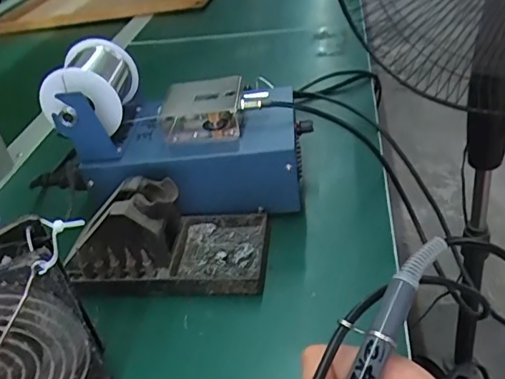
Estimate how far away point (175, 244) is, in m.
0.36
